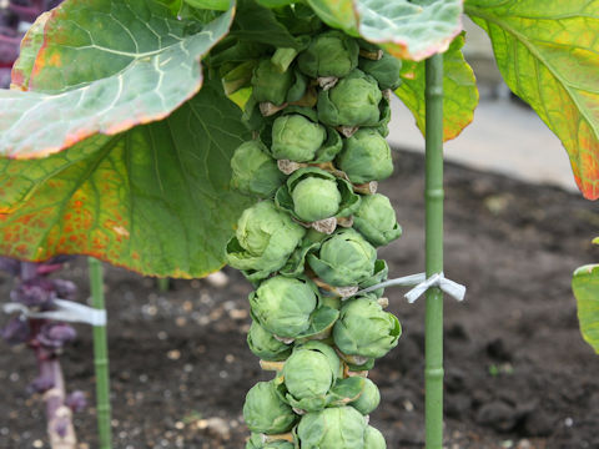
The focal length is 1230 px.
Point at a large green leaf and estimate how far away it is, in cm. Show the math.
Pixel: (451, 87)
Endpoints: (443, 54), (454, 137)
Size in the image = √((454 - 443)² + (137 - 54)²) = 84 px
True size ≈ 4.9 cm
Depth = focal length · true size / size in the image = 1230 · 4.9 / 84 = 71.8 cm
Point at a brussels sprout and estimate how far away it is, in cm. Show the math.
Pixel: (316, 195)
Endpoints: (277, 192), (358, 198)
Size in the image = √((358 - 277)² + (198 - 192)²) = 81 px
True size ≈ 3.8 cm
Depth = focal length · true size / size in the image = 1230 · 3.8 / 81 = 57.7 cm
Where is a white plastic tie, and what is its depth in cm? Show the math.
Pixel: (422, 286)
Endpoints: (353, 294), (464, 287)
Size in the image = √((464 - 353)² + (294 - 287)²) = 111 px
True size ≈ 5.6 cm
Depth = focal length · true size / size in the image = 1230 · 5.6 / 111 = 62.1 cm
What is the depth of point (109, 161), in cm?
68.3
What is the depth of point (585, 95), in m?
0.633
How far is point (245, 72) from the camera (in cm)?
61.1
